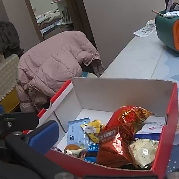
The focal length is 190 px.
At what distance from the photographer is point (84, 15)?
2.79 m

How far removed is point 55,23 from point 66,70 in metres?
2.80

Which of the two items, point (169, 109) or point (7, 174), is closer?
point (7, 174)

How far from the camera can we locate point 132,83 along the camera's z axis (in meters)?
0.42

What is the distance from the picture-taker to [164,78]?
55.6cm

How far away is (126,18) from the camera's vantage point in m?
1.20

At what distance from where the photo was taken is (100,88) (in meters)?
0.48

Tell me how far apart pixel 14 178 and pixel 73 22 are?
303.0 cm

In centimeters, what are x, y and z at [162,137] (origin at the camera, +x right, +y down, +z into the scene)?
(11.1, 7.5, 27.2)

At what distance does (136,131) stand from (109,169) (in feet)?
0.47

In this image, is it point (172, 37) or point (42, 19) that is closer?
point (172, 37)

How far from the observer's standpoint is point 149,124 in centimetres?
39.6

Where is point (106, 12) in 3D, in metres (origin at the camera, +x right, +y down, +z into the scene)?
(0.108, -0.534, 1.242)

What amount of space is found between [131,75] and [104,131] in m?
0.33

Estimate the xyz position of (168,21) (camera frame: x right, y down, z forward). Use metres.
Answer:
(0.261, -0.229, 0.576)

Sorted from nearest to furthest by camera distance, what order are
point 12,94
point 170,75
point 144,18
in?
point 170,75 < point 144,18 < point 12,94

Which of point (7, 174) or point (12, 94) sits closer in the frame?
point (7, 174)

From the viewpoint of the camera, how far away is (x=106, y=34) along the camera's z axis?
4.475ft

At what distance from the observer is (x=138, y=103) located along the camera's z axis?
0.45 meters

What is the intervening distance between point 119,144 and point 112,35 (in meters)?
1.14

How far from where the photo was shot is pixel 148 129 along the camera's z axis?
1.203ft

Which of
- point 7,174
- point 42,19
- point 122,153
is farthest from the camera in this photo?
point 42,19

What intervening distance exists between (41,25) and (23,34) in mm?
1537
